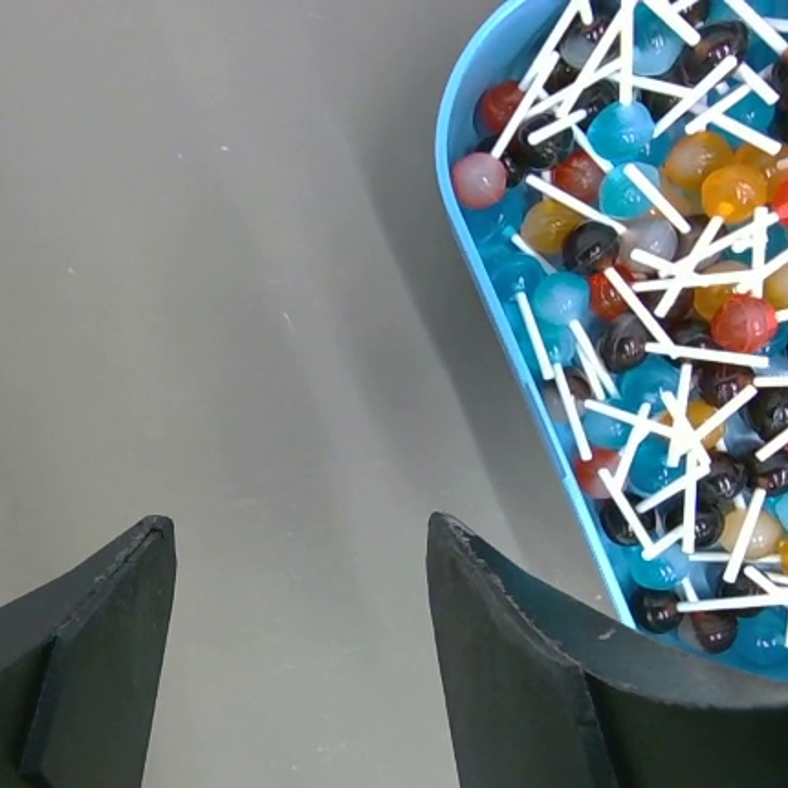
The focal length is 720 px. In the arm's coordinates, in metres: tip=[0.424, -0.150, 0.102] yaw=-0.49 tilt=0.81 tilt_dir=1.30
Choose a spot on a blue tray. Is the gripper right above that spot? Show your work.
Blue tray: pixel (506, 44)
Where the gripper would land: (357, 480)
Error right in the picture ≈ 0.043 m
Error up in the picture ≈ 0.115 m
Picture right, in the arm's axes = (cos(yaw), sin(yaw)) = (cos(-0.49), sin(-0.49)) = (0.882, -0.471)
Picture up, in the arm's axes = (-sin(yaw), cos(yaw)) = (0.471, 0.882)
Move = error right · picture right + error up · picture up = 0.043 · (0.882, -0.471) + 0.115 · (0.471, 0.882) = (0.092, 0.081) m
Goal = tip + move = (0.424, -0.150) + (0.092, 0.081) = (0.516, -0.069) m
Distance to move = √(0.092² + 0.081²) = 0.123 m
Lined up (within 0.02 m)? 0.123 ≥ 0.02, so no
